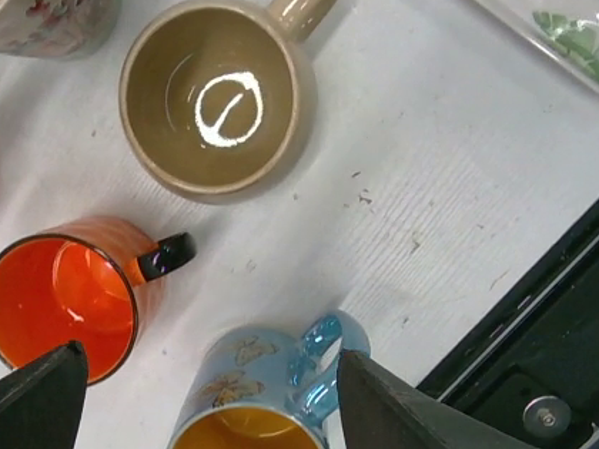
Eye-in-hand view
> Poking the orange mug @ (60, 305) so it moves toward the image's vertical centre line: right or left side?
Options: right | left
left
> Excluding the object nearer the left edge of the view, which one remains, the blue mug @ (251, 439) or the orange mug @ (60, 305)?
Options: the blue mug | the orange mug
the blue mug
